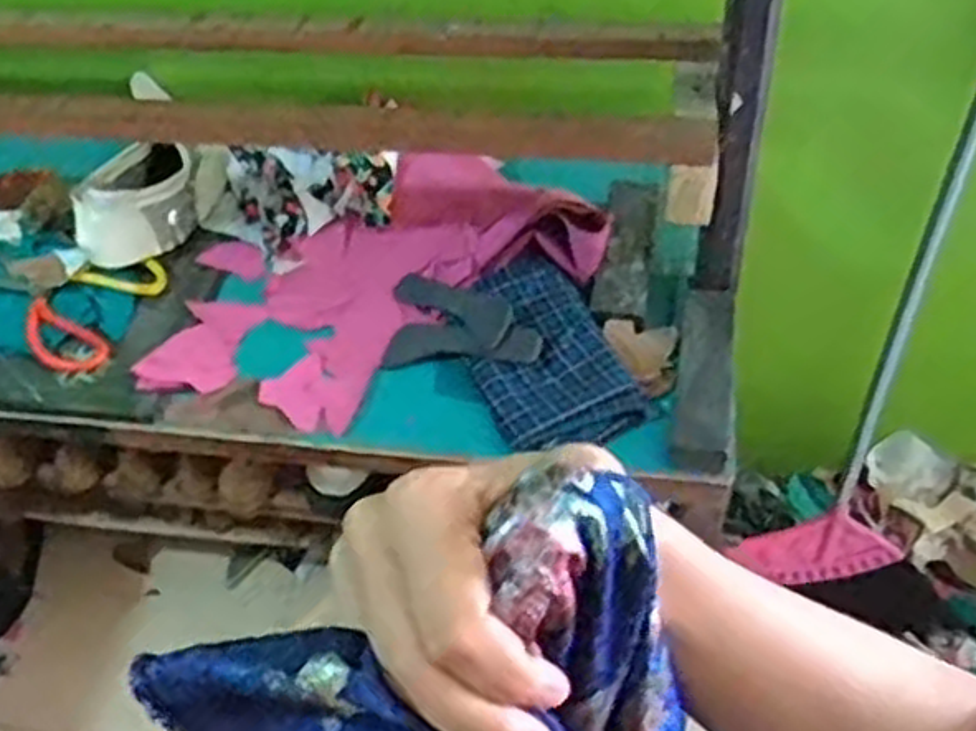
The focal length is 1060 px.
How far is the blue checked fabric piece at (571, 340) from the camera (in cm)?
99.7
